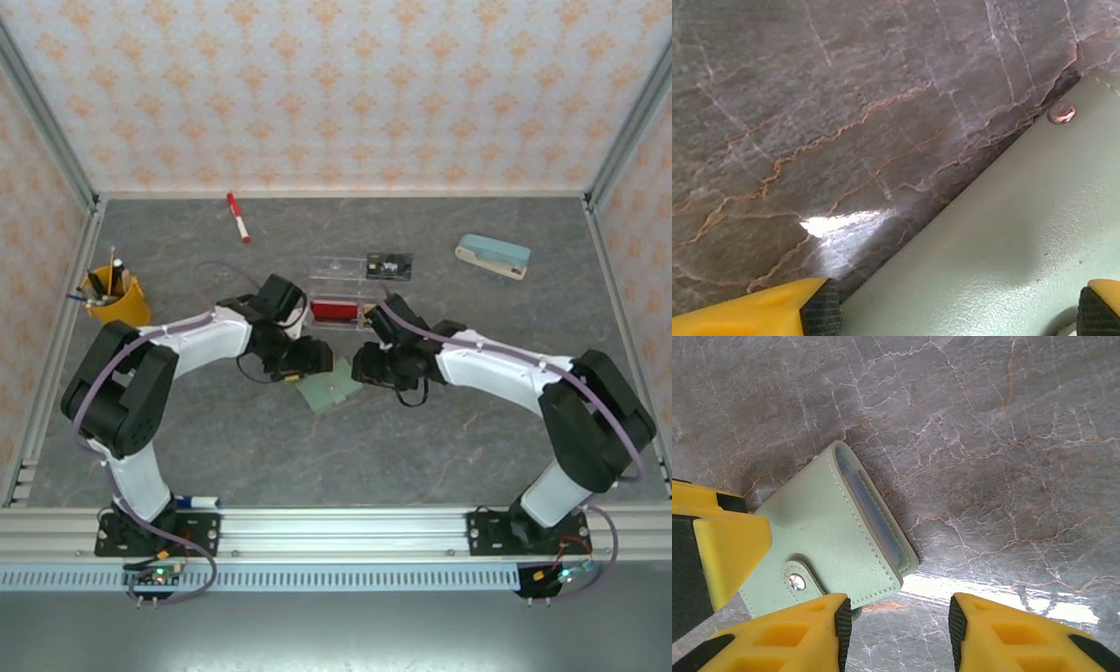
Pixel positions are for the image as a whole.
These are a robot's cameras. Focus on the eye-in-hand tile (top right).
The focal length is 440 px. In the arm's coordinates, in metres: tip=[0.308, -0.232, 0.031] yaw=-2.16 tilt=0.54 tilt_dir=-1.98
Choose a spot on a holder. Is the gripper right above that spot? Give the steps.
Holder: at (1024, 247)
Spot straight below the gripper: (951, 291)
Offset right in the image ~ 0.018 m
Offset up in the image ~ 0.006 m
Image right, in the arm's axes = (cos(yaw), sin(yaw)) = (cos(-2.16), sin(-2.16)) = (-0.556, -0.831)
Image up, in the arm's axes = (-sin(yaw), cos(yaw)) = (0.831, -0.556)
Move = offset right * image right + offset up * image up = 0.018 * (-0.556, -0.831) + 0.006 * (0.831, -0.556) = (-0.005, -0.018) m
New position = tip + move = (0.308, -0.232) + (-0.005, -0.018) = (0.303, -0.250) m
Distance to move = sqrt((-0.005)**2 + (-0.018)**2) = 0.019 m
Lined up (within 0.02 m)? 0.019 < 0.02, so yes
